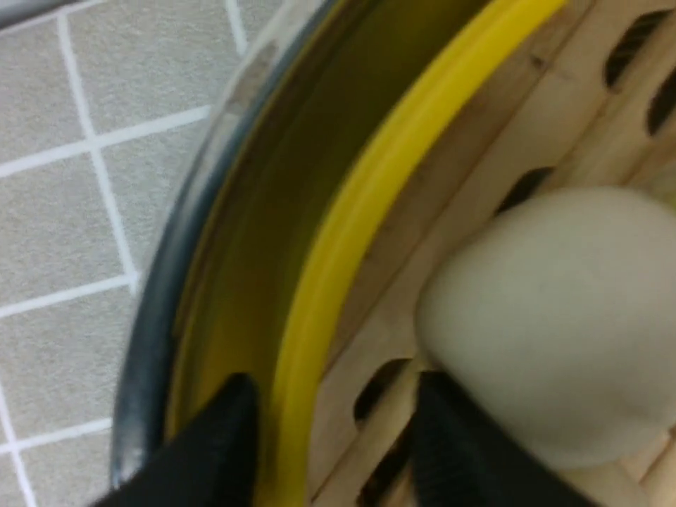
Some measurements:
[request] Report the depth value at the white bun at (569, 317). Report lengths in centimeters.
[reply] 9.3 centimeters from the camera.
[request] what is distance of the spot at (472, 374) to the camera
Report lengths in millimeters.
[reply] Somewhere near 98 millimeters.
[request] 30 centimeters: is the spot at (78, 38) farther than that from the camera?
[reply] No.
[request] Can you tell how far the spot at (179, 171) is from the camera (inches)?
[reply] Around 6.6 inches.
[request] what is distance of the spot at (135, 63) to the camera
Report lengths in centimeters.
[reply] That's 16.6 centimeters.
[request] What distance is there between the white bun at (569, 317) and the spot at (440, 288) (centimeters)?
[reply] They're about 2.0 centimeters apart.
